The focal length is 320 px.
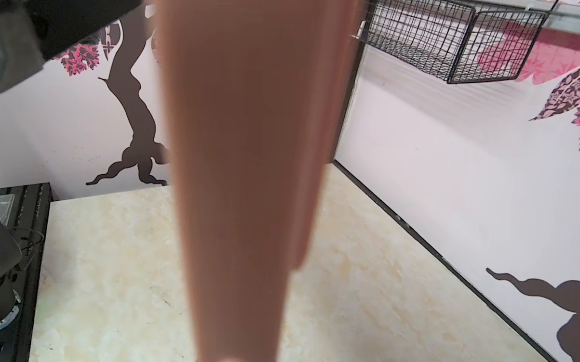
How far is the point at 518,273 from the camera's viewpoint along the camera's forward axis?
0.631 meters

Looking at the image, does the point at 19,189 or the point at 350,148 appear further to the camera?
the point at 350,148

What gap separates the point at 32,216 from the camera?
0.550m

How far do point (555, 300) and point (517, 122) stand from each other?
269 mm

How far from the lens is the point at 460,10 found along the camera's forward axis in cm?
62.9

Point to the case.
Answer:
(250,151)

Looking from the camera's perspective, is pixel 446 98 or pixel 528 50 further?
pixel 446 98

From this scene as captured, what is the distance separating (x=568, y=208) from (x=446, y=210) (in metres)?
0.187

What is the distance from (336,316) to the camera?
535 mm

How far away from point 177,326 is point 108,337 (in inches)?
3.74

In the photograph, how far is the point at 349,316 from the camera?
54.1 centimetres

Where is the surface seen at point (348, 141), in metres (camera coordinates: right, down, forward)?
(0.151, -0.103, 0.935)

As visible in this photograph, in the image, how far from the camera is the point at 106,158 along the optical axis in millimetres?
677

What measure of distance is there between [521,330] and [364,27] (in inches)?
24.99

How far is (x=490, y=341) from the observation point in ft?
1.862

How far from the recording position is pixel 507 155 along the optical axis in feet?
2.050

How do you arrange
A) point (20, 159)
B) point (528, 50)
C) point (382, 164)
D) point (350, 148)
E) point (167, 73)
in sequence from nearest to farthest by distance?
point (167, 73) < point (528, 50) < point (20, 159) < point (382, 164) < point (350, 148)

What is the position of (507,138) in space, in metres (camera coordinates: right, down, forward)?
(0.358, -0.068, 0.621)
